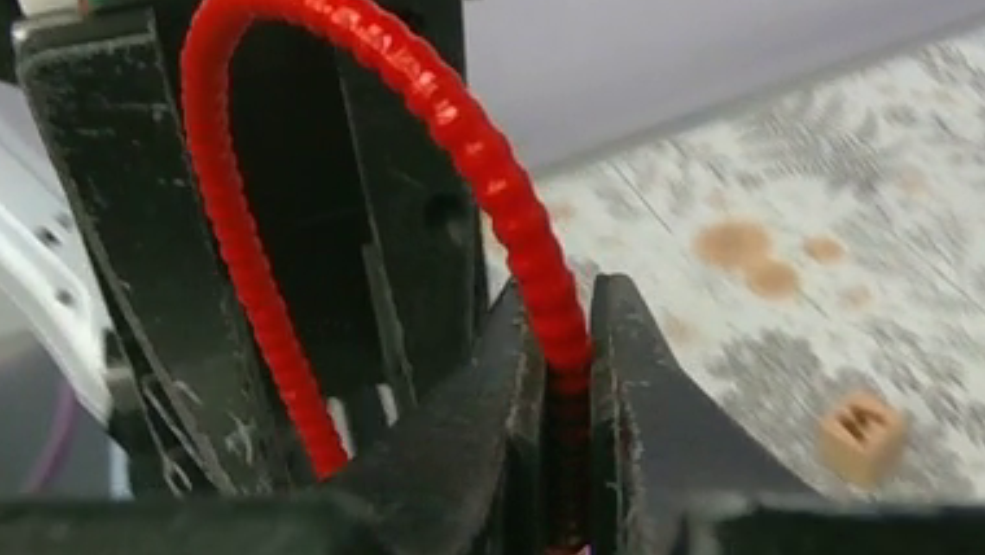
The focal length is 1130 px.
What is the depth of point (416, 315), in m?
0.190
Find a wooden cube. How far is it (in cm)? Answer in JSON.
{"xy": [867, 429], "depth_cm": 52.3}
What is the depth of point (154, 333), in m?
0.179
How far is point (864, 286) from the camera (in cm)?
63.7
